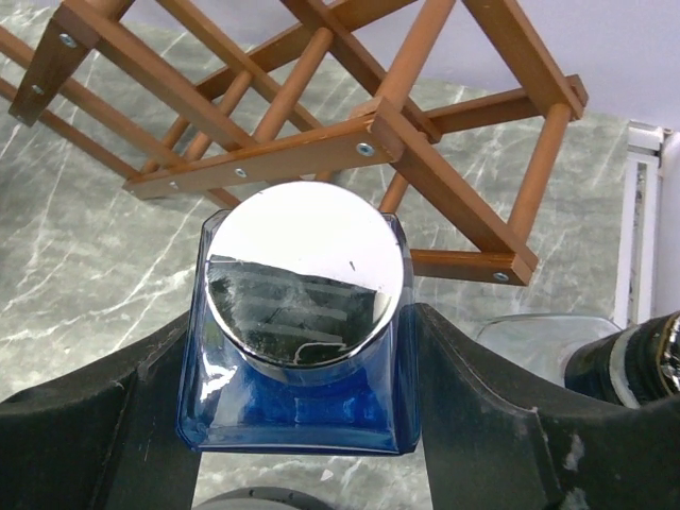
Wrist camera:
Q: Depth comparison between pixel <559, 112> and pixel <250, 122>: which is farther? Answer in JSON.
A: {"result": "pixel <250, 122>"}
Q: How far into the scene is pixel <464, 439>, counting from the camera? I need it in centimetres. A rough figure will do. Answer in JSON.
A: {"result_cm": 9}
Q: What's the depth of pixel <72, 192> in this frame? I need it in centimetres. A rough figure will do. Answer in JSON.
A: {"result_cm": 44}
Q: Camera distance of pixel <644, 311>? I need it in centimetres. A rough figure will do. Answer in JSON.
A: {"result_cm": 40}
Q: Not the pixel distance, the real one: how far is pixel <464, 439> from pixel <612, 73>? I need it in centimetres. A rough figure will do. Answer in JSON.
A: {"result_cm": 44}
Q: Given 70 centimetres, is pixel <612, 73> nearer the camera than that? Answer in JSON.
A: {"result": true}
